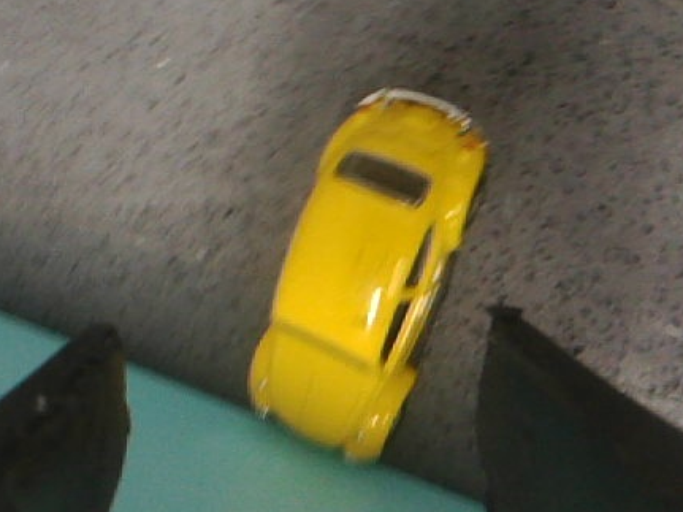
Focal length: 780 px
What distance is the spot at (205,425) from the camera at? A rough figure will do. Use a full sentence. The spot at (205,425) lies at roughly 9 inches from the camera.
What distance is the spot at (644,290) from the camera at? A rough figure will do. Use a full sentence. The spot at (644,290) lies at roughly 9 inches from the camera.
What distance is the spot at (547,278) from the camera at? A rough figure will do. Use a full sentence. The spot at (547,278) lies at roughly 9 inches from the camera.
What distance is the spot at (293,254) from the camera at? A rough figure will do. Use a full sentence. The spot at (293,254) lies at roughly 8 inches from the camera.
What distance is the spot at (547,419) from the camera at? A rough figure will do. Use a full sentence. The spot at (547,419) lies at roughly 4 inches from the camera.
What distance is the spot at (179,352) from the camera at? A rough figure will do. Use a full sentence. The spot at (179,352) lies at roughly 11 inches from the camera.
